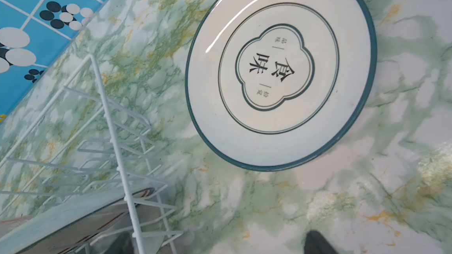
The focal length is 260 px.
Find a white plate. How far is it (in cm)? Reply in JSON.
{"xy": [281, 63], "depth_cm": 27.5}
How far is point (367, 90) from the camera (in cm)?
20.7
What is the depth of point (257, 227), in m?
0.26
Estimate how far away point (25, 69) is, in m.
0.62
